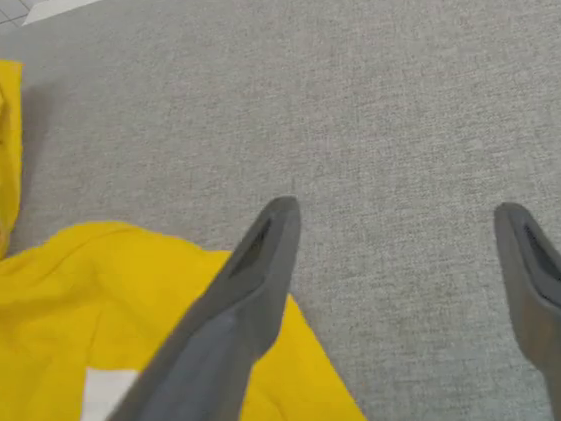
Distance from the surface at (270, 310) to the surface at (22, 269)?
A) 0.148 m
B) 0.679 m
C) 0.317 m
D) 1.452 m
A
Distance from the surface at (343, 298) to the surface at (335, 12)?
A) 0.090 m
B) 0.150 m
B
Distance from the surface at (273, 386) to the surface at (456, 7)?
A) 0.172 m
B) 0.603 m
C) 0.322 m
D) 0.092 m
A
Tell me the distance from the viewpoint to the surface at (335, 12).
A) 0.239 m
B) 0.548 m
C) 0.362 m
A
Tell me how far into the scene the surface at (273, 386) sits, measured from the camera.
A) 0.149 m
B) 1.533 m
C) 0.705 m
D) 0.325 m
A
